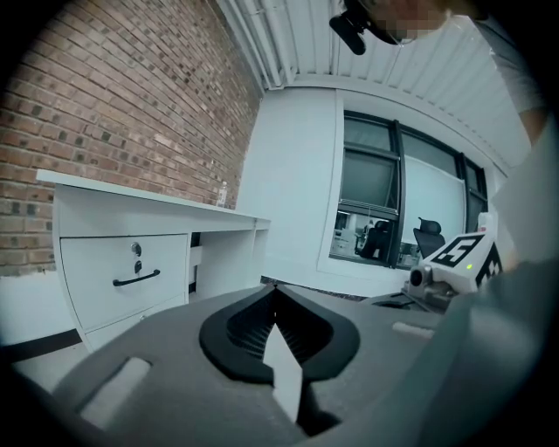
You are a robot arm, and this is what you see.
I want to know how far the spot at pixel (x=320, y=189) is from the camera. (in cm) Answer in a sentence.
The depth of the spot at pixel (x=320, y=189) is 133.0cm.
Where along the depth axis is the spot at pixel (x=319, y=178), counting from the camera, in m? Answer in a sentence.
Relative to the camera, the spot at pixel (x=319, y=178) sits at a depth of 1.336m.
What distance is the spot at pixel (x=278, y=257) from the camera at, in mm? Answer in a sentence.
From the lens, the spot at pixel (x=278, y=257) is about 1406mm away.
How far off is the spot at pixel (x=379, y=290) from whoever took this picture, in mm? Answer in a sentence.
Measured from the camera, the spot at pixel (x=379, y=290) is 1129mm away.
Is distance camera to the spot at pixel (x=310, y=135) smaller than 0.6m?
nope
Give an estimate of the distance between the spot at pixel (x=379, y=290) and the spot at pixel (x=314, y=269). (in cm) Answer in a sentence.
Measured in 3D, the distance from the spot at pixel (x=379, y=290) to the spot at pixel (x=314, y=269) is 78.7cm.
